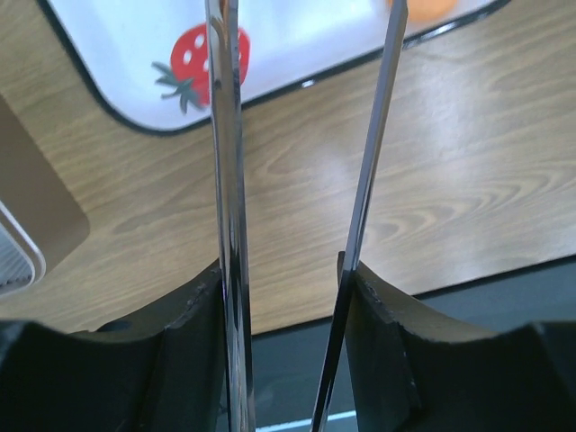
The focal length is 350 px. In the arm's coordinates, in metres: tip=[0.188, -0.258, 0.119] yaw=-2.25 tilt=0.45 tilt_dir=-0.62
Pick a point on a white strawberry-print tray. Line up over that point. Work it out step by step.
White strawberry-print tray: pixel (140, 49)
Going straight down, the gripper lands at: (292, 178)
Gap right in the picture ≈ -0.091 m
Gap up in the picture ≈ 0.084 m
Picture right, in the arm's axes = (cos(yaw), sin(yaw)) = (cos(-2.25), sin(-2.25)) = (-0.628, -0.778)
Picture up, in the arm's axes = (-sin(yaw), cos(yaw)) = (0.778, -0.628)
Move = gap right · picture right + gap up · picture up = -0.091 · (-0.628, -0.778) + 0.084 · (0.778, -0.628) = (0.122, 0.018) m
Target = tip + move = (0.188, -0.258) + (0.122, 0.018) = (0.310, -0.240) m
Length of the move = √(0.122² + 0.018²) = 0.123 m
Lined up before the move (within 0.02 m)? 0.123 ≥ 0.02, so no
